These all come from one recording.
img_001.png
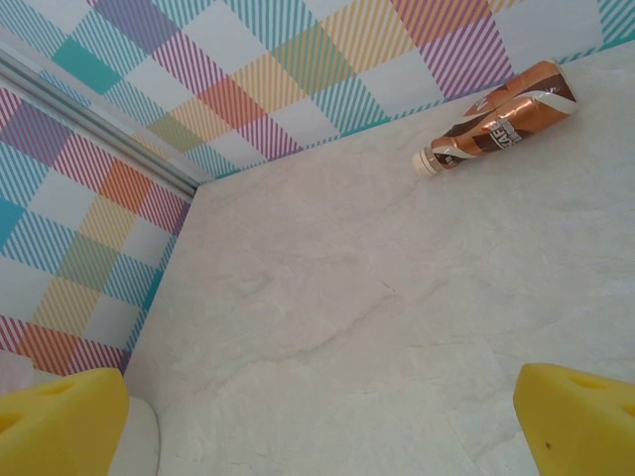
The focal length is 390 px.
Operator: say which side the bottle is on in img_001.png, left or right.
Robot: Right.
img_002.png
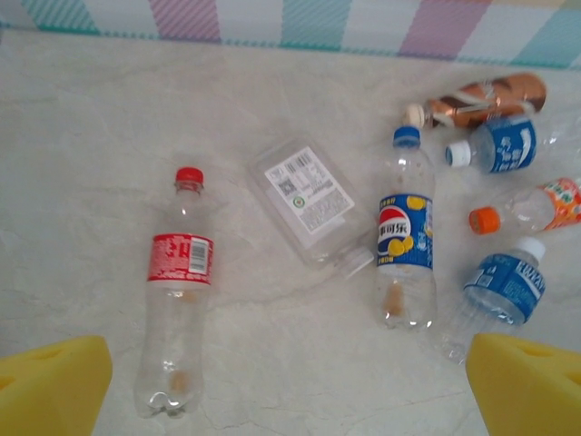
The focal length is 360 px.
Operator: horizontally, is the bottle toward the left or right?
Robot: Right.
